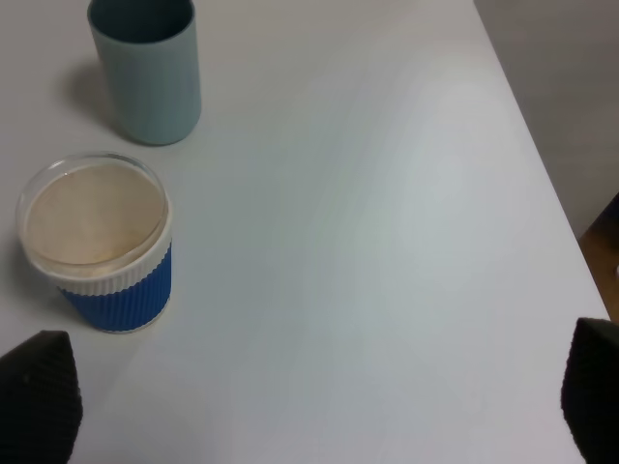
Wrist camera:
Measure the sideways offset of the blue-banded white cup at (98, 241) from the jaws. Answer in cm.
Left: 11.6 cm.
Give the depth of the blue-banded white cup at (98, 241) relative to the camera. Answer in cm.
33.4 cm.
